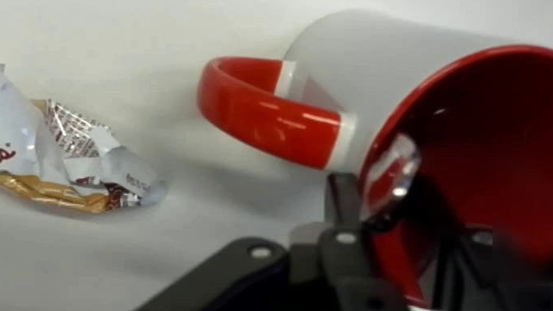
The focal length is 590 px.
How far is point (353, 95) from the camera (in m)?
0.179
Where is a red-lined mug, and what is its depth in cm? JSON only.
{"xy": [494, 101], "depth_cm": 20.4}
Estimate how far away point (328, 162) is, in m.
0.169
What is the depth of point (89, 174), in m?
0.231
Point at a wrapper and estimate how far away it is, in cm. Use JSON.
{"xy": [21, 141], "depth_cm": 21.4}
